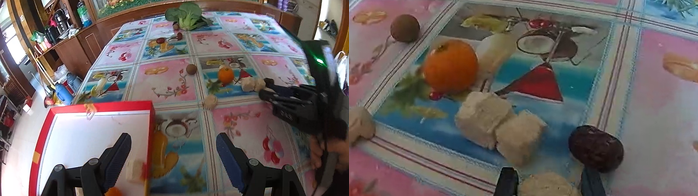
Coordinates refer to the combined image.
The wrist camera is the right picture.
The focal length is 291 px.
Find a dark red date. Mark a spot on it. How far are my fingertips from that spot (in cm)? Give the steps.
Where the fingertips would meet: at (551, 180), depth ≈ 12.9 cm
Dark red date: at (595, 149), depth ≈ 12.5 cm
Forward = object depth - fingertip depth = 12.5 - 12.9 = -0.4 cm
Right of the fingertips ≈ 1.9 cm
Down from the fingertips ≈ -1.5 cm
Straight-line distance = √(forward² + right² + down²) = √((-0.4)² + 1.9² + (-1.5)²) = 2.5 cm
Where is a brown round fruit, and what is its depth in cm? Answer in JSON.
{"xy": [404, 28], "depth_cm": 19.3}
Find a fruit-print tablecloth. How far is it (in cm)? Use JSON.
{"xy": [693, 141], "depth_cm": 14.0}
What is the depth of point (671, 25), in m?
0.202
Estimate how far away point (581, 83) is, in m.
0.167
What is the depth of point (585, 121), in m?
0.151
